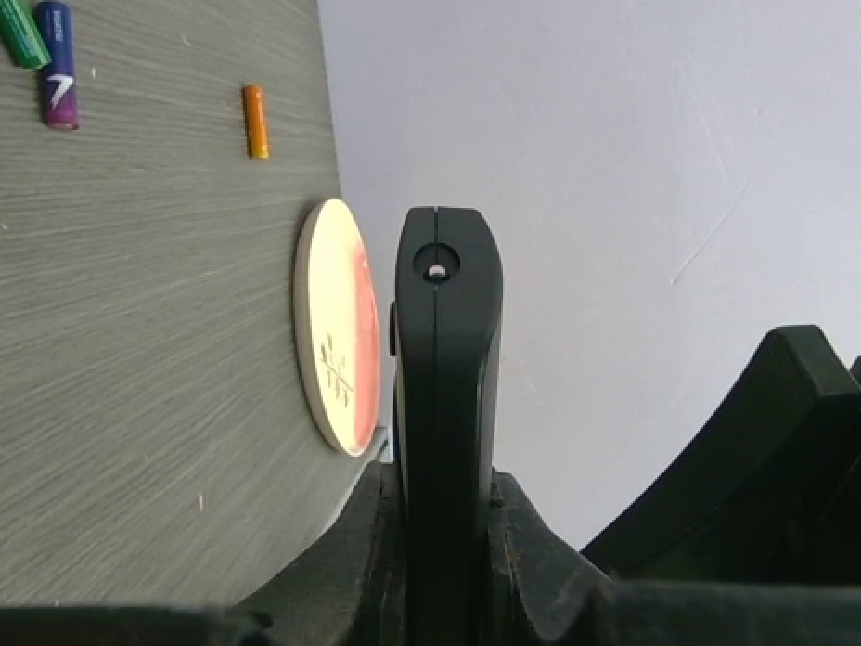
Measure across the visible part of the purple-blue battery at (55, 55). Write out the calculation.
True size ≈ 4.5 cm
Edge pixels: (50, 0), (62, 129)
Size in pixels = √((62 - 50)² + (129 - 0)²) = 130 px
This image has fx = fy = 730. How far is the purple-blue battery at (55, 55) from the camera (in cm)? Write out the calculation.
Depth = focal length · true size / size in pixels = 730 · 4.5 / 130 = 25.3 cm
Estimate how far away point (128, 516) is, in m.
0.294
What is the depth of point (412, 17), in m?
0.645
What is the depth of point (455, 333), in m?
0.084
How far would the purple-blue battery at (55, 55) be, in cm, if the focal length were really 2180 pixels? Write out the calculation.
Depth = focal length · true size / size in pixels = 2180 · 4.5 / 130 = 75.5 cm
